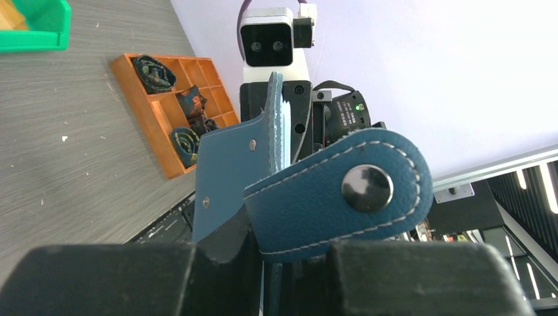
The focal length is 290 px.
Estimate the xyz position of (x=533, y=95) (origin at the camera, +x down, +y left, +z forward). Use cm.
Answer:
(-16.4, -65.2, 72.0)

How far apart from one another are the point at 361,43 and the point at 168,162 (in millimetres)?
593

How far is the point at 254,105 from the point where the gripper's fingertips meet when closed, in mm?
98

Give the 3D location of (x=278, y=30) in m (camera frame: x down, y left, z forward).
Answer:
(-0.101, 0.001, 0.222)

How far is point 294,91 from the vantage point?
22.2 cm

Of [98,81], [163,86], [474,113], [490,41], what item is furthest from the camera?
[474,113]

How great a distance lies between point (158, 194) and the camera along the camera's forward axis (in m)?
0.567

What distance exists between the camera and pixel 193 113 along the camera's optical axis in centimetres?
66.6

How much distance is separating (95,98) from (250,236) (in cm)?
55.0

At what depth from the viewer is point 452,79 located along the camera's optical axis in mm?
754

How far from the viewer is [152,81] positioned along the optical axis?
22.12 inches

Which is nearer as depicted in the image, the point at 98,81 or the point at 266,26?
the point at 266,26

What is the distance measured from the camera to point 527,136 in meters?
0.750

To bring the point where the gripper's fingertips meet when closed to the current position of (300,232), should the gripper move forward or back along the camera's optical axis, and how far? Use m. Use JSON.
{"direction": "back", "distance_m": 0.075}

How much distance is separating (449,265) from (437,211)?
108.5 centimetres

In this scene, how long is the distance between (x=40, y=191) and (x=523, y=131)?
1050 mm

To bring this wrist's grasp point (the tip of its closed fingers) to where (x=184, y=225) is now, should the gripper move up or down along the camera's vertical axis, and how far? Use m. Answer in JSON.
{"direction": "down", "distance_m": 0.121}

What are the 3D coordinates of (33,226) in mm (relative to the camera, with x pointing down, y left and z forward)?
(87, 318, 364)

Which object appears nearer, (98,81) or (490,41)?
(98,81)

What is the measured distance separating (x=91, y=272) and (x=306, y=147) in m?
0.205

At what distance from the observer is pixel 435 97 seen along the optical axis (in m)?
0.775

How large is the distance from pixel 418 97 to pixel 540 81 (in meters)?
0.284

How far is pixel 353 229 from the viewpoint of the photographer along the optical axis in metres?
0.068

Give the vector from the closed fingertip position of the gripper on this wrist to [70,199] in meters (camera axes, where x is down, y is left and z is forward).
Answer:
(0.040, 0.306, 0.266)

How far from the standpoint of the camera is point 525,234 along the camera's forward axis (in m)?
4.248

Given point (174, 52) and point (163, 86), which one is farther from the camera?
point (174, 52)

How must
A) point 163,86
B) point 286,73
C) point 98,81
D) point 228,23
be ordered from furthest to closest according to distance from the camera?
1. point 228,23
2. point 163,86
3. point 98,81
4. point 286,73
